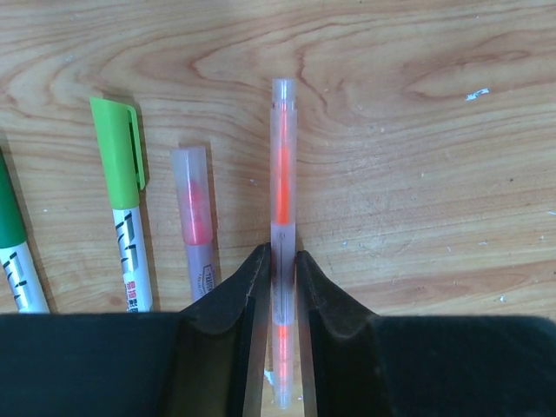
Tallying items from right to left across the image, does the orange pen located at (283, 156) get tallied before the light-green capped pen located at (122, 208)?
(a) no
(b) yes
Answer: b
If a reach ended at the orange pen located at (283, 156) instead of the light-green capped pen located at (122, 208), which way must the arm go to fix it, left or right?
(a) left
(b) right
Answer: a
